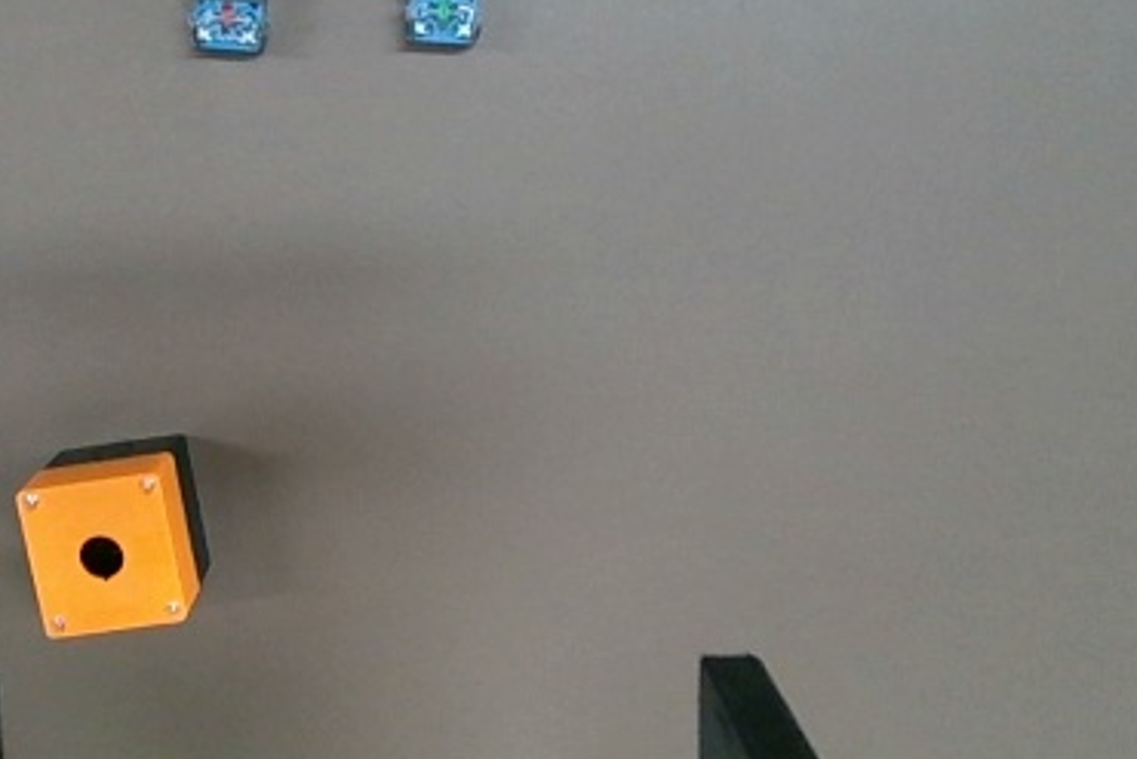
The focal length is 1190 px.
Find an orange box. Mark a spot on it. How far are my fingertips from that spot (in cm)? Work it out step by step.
Where the fingertips would meet: at (349, 680), depth ≈ 16.4 cm
Orange box: at (109, 517), depth ≈ 57.4 cm
Forward = object depth - fingertip depth = 57.4 - 16.4 = 41.0 cm
Right of the fingertips ≈ -14.4 cm
Down from the fingertips ≈ 7.1 cm
Total distance = √(forward² + right² + down²) = √(41.0² + (-14.4)² + 7.1²) = 44.0 cm
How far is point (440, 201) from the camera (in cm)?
61.2
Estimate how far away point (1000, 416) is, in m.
0.625
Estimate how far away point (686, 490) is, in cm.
63.4
